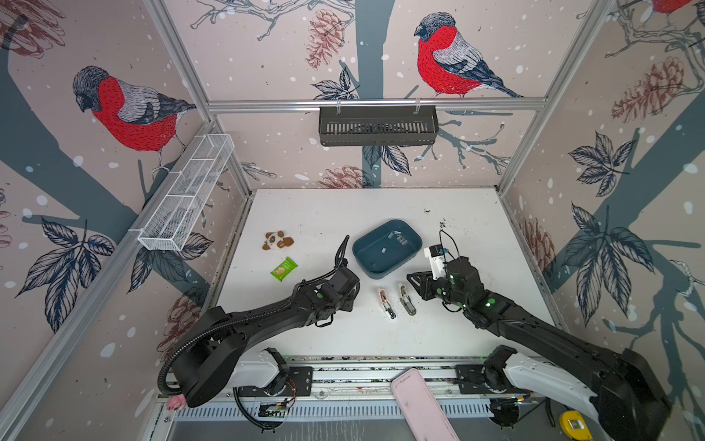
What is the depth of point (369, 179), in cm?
124.3
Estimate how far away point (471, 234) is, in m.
1.082
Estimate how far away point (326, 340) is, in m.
0.831
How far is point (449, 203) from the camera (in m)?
1.174
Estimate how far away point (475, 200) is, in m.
1.193
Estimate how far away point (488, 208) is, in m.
1.168
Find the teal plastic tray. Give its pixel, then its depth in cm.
(390, 245), 104.1 cm
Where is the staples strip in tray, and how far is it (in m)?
(398, 235), 1.063 m
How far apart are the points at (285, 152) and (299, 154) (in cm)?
6.1
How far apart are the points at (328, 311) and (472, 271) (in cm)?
34.6
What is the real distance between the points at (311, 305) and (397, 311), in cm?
38.6
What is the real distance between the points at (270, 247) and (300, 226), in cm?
15.1
